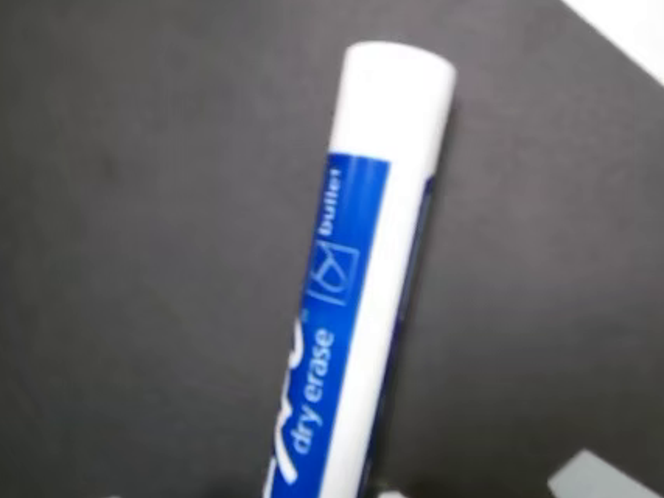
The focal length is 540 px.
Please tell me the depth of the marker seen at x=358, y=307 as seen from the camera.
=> approximately 8.0 cm
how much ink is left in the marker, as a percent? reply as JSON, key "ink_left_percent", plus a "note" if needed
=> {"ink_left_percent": null, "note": "can't tell the ink level from a photo"}
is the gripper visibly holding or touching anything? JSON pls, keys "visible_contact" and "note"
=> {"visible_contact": false, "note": "no finger or jaw is seen touching anything, but the marker runs off the bottom edge so contact out of frame can't be ruled out"}
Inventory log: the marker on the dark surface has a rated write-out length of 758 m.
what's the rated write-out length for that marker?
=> The marker's rated write-out length is 758 m.
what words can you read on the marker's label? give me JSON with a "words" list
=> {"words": ["dry erase", "bullet"]}
